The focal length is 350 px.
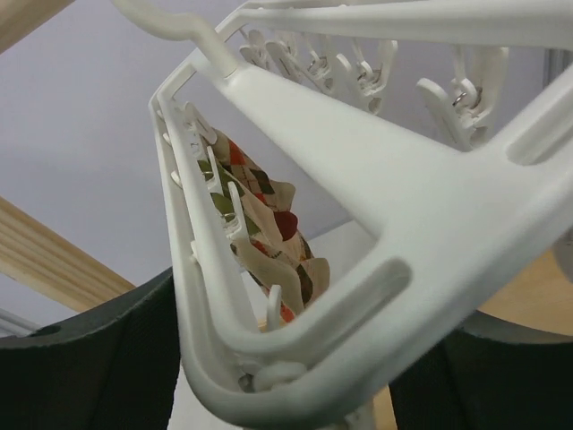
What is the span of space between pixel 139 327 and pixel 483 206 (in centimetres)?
8.8

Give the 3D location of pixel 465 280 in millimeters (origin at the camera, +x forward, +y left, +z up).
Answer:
(68, -35, -13)

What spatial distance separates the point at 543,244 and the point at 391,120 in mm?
591

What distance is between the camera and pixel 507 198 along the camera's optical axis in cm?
7.1

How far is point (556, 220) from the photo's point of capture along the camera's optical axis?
67 mm

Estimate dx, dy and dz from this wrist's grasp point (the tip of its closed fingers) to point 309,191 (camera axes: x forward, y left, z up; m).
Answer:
(0.540, -0.050, 0.069)

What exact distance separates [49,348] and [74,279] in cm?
28.1

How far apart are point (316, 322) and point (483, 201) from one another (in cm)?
4.4

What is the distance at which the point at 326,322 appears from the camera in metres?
0.076

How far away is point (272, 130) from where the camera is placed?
0.139m

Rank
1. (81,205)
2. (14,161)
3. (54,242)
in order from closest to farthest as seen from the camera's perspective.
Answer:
(54,242) < (14,161) < (81,205)

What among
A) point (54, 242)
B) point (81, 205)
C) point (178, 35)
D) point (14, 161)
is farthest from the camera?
point (81, 205)

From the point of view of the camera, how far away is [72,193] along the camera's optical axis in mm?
602

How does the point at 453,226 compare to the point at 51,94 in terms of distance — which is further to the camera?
the point at 51,94

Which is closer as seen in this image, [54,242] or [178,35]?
[178,35]

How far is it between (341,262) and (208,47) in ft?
1.796

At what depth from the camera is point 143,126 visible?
549 millimetres

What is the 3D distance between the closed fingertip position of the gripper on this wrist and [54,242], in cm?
24.3

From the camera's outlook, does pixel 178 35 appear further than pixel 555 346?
Yes

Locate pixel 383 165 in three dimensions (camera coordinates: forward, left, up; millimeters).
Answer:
(96, -27, 14)

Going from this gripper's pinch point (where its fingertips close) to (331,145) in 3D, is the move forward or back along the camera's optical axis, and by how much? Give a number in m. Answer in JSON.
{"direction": "back", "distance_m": 0.035}

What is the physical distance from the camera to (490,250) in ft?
0.225

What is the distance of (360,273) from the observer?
0.253ft

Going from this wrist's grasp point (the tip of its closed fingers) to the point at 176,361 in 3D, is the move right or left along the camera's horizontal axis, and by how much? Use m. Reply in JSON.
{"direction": "left", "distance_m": 0.035}

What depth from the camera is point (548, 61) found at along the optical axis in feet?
1.932

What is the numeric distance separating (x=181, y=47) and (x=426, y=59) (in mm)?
377

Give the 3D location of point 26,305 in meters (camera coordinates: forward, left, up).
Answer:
(0.756, 0.565, -0.194)
